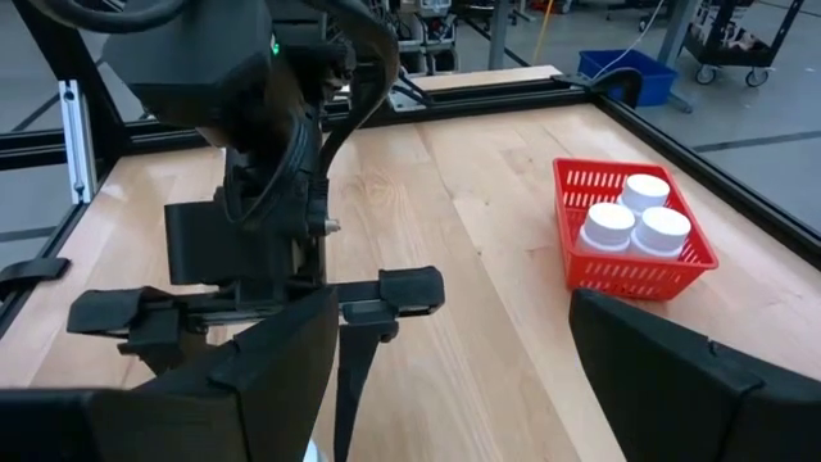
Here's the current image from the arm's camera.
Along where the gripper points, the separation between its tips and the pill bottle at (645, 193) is 25.2 centimeters.
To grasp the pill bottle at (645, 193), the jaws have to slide right.
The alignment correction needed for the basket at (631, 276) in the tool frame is 16.9 centimeters right and 9.6 centimeters down.
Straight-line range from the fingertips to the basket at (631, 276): 28.5 centimeters.
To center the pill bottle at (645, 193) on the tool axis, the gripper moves 19.3 centimeters right and 3.7 centimeters down.
